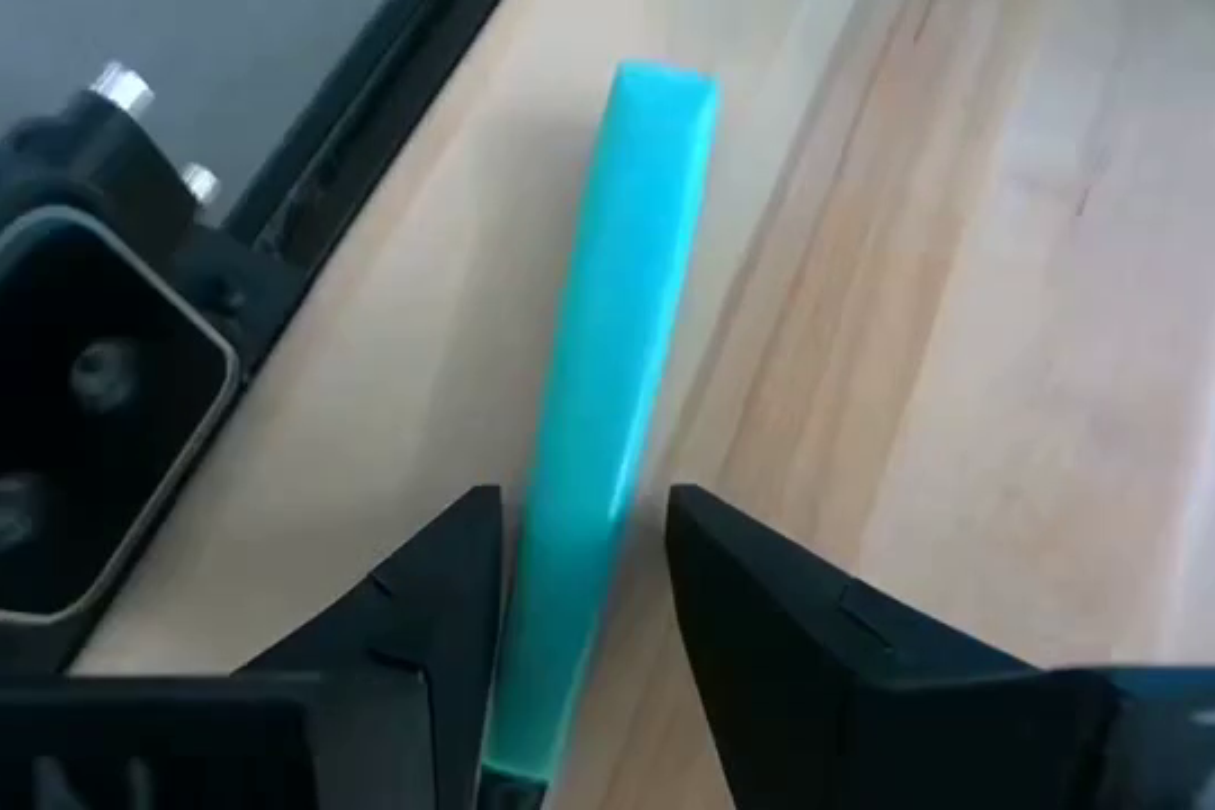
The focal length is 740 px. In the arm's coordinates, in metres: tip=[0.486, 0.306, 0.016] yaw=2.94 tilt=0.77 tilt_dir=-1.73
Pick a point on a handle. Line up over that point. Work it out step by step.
Handle: at (604, 383)
Spot straight below the gripper: (602, 526)
Error right in the picture: about 0.001 m
Error up in the picture: about 0.017 m
Picture right, in the arm's axes = (cos(yaw), sin(yaw)) = (cos(2.94), sin(2.94)) = (-0.980, 0.200)
Picture up, in the arm's axes = (-sin(yaw), cos(yaw)) = (-0.200, -0.980)
Move = error right * picture right + error up * picture up = 0.001 * (-0.980, 0.200) + 0.017 * (-0.200, -0.980) = (-0.004, -0.016) m
Target = tip + move = (0.486, 0.306) + (-0.004, -0.016) = (0.482, 0.290) m
Length of the move = sqrt((-0.004)^2 + (-0.016)^2) = 0.016 m
Lined up already (within 0.02 m)? 0.016 < 0.02, so yes
